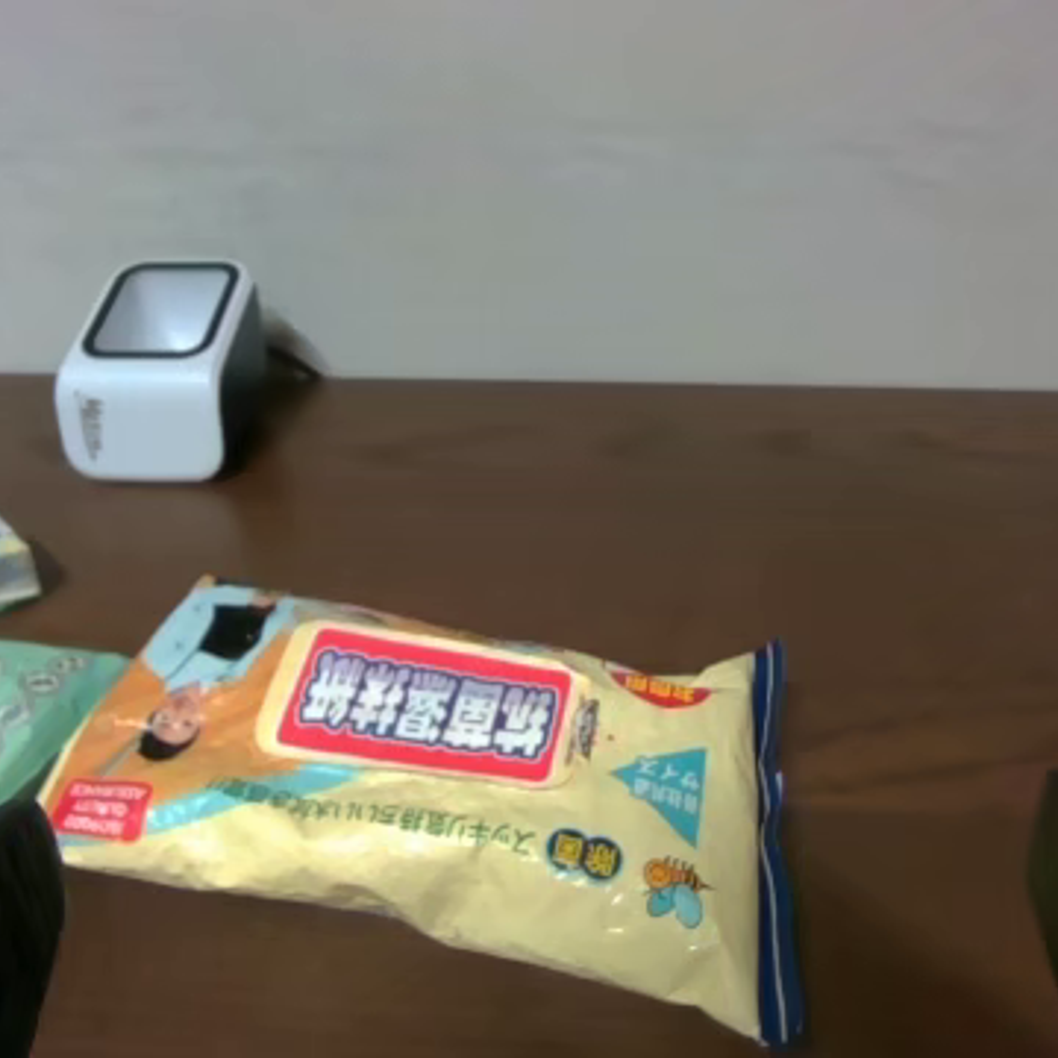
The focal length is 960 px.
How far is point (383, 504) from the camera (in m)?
0.478
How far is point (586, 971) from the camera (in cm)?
24.0
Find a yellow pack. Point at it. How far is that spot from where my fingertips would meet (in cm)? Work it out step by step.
Where the fingertips would meet: pixel (518, 875), depth ≈ 9.5 cm
Yellow pack: pixel (336, 753), depth ≈ 27.1 cm
Forward = object depth − fingertip depth = 27.1 − 9.5 = 17.6 cm
Right of the fingertips ≈ -5.2 cm
Down from the fingertips ≈ 3.0 cm
Distance = √(forward² + right² + down²) = √(17.6² + (-5.2)² + 3.0²) = 18.6 cm
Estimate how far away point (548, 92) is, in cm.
51.3
